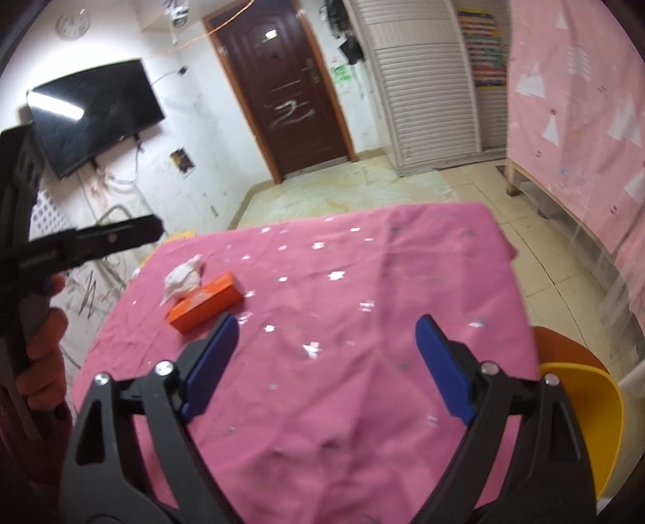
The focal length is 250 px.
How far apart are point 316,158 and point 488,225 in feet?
8.010

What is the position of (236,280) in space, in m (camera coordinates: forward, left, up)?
(0.254, 0.097, -0.028)

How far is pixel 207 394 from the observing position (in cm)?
7.0

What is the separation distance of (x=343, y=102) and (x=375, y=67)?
73.6 centimetres

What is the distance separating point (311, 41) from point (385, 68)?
0.874m

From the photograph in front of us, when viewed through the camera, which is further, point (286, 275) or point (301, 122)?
point (301, 122)

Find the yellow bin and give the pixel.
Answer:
(585, 419)

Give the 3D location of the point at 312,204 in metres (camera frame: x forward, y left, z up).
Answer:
(1.979, 0.112, 0.397)

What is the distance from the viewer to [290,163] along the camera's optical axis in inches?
97.48

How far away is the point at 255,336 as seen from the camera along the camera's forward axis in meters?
0.205

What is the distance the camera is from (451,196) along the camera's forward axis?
148.8 centimetres

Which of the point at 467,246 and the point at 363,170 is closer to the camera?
the point at 467,246

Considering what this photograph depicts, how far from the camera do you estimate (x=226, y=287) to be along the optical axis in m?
0.232

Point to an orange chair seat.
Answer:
[564,346]

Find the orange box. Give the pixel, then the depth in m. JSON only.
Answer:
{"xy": [206, 302], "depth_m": 0.230}

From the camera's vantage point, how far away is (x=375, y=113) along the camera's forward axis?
1833 mm

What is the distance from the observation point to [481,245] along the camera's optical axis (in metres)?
0.196

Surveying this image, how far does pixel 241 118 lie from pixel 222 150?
1.221ft

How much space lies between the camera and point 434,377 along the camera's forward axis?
0.086 meters
